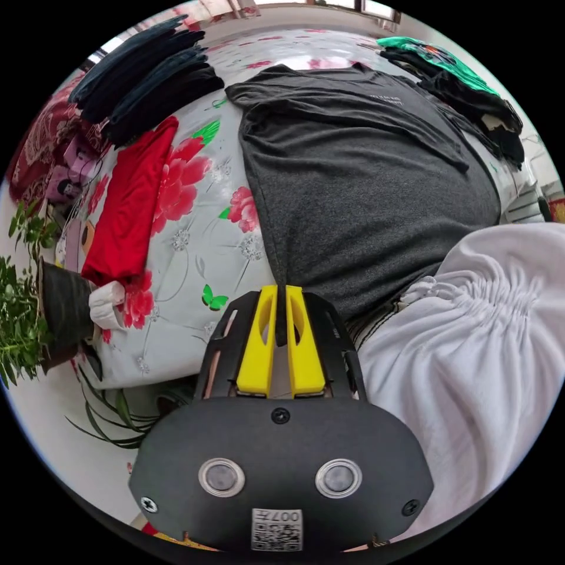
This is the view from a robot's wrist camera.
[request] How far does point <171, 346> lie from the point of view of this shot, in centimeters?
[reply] 21.1 cm, roughly.
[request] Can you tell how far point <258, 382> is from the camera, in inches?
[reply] The camera is 2.4 in from point <258, 382>.
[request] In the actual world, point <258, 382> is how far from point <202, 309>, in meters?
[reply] ~0.173 m
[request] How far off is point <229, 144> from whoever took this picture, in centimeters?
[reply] Somewhere near 20.2 cm.
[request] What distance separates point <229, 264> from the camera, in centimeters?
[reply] About 19.9 cm from the camera.
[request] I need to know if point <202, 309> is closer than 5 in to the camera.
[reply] no
